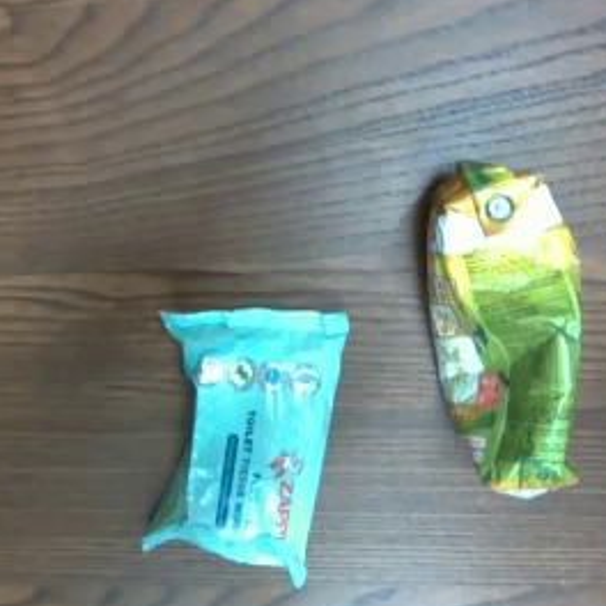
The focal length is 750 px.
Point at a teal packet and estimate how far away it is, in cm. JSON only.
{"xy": [262, 354], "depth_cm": 33.9}
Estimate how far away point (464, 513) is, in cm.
36.5
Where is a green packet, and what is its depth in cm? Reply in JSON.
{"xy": [501, 244], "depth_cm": 29.0}
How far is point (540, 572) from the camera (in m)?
0.37
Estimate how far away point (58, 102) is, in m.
0.35
